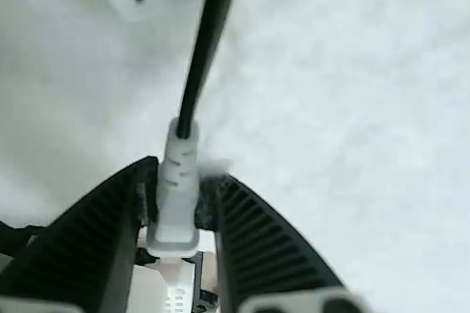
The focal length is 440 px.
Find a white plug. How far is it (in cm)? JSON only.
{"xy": [174, 234], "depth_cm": 12.6}
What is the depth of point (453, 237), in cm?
19.8
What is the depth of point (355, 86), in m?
0.14
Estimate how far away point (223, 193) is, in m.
0.12
